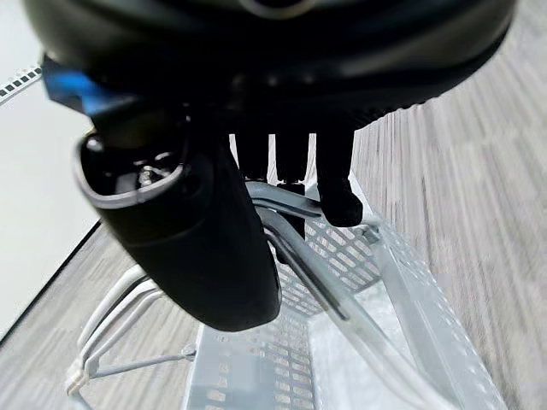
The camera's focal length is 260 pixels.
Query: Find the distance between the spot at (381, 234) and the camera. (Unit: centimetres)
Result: Roughly 20.5 cm
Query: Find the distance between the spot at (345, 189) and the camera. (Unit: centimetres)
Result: Roughly 11.5 cm
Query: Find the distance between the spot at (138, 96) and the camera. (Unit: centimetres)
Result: Roughly 5.5 cm
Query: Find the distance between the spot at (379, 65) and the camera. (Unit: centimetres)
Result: Roughly 5.4 cm
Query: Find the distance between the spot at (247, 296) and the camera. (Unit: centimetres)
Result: Roughly 8.3 cm
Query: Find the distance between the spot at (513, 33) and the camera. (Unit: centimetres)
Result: Roughly 101.3 cm
